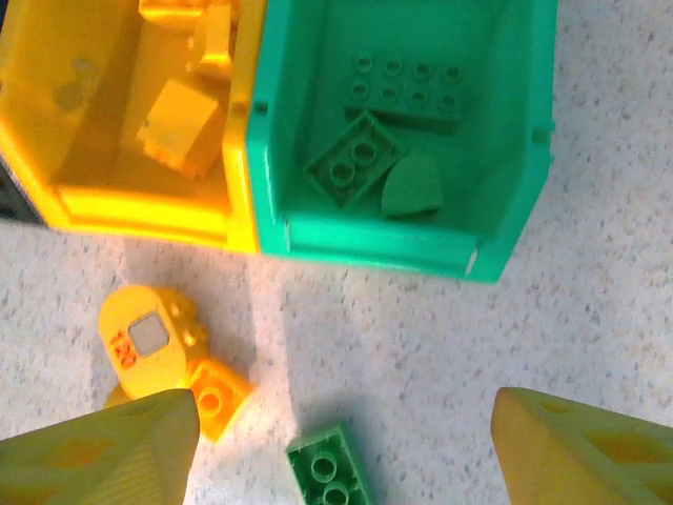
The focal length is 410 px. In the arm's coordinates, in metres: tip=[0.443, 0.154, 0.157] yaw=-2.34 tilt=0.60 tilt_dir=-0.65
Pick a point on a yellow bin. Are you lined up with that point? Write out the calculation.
Yellow bin: pixel (138, 216)
Where the gripper would land, going straight down: (363, 352)
Offset right in the picture ≈ -0.115 m
Offset up in the picture ≈ 0.073 m
Picture right, in the arm's axes = (cos(yaw), sin(yaw)) = (cos(-2.34), sin(-2.34)) = (-0.696, -0.718)
Picture up, in the arm's axes = (-sin(yaw), cos(yaw)) = (0.718, -0.696)
Move = offset right × picture right + offset up × picture up = -0.115 × (-0.696, -0.718) + 0.073 × (0.718, -0.696) = (0.132, 0.032) m
New position = tip + move = (0.443, 0.154) + (0.132, 0.032) = (0.575, 0.186) m
Distance to move = √(0.132² + 0.032²) = 0.136 m
Lined up (within 0.02 m)? 0.136 ≥ 0.02, so no
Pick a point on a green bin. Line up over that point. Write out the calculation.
Green bin: pixel (368, 251)
Where the gripper would land, going straight down: (363, 352)
Offset right in the picture ≈ 0.004 m
Offset up in the picture ≈ 0.052 m
Picture right, in the arm's axes = (cos(yaw), sin(yaw)) = (cos(-2.34), sin(-2.34)) = (-0.696, -0.718)
Picture up, in the arm's axes = (-sin(yaw), cos(yaw)) = (0.718, -0.696)
Move = offset right × picture right + offset up × picture up = 0.004 × (-0.696, -0.718) + 0.052 × (0.718, -0.696) = (0.035, -0.039) m
New position = tip + move = (0.443, 0.154) + (0.035, -0.039) = (0.478, 0.115) m
Distance to move = √(0.035² + (-0.039)²) = 0.052 m
Lined up already (within 0.02 m)? 0.052 ≥ 0.02, so no
